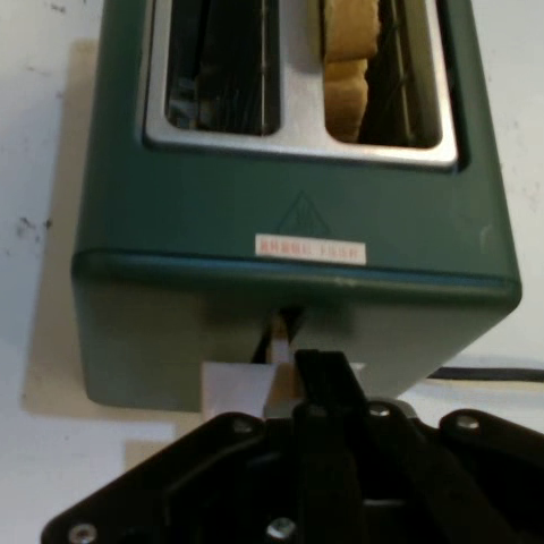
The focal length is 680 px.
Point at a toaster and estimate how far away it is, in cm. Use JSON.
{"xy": [229, 218], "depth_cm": 18.9}
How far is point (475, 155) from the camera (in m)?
0.206
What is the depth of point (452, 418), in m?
0.139
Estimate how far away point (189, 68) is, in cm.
33.2
